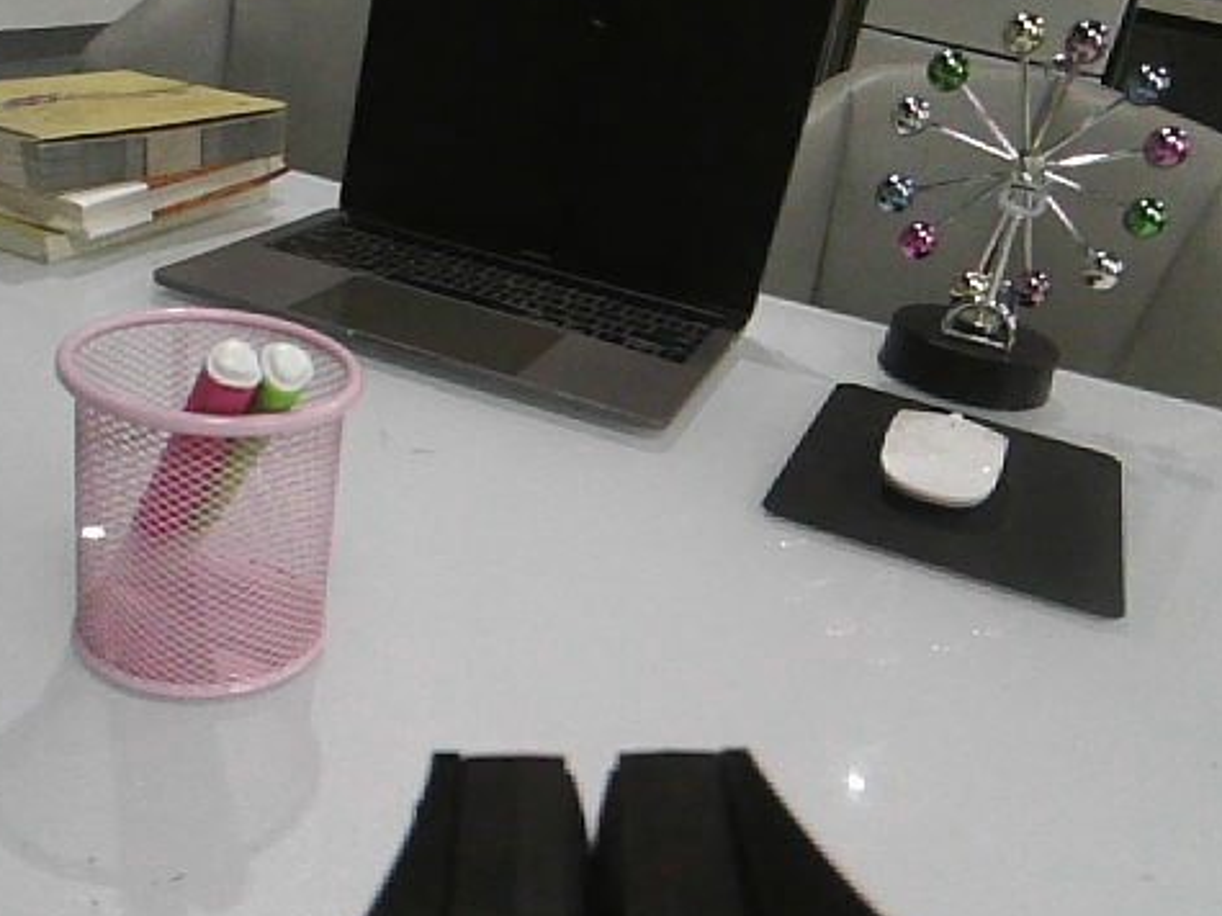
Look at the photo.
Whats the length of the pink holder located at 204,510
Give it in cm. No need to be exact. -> 13
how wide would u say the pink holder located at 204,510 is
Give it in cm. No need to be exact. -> 8
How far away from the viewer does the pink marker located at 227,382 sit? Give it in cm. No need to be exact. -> 35
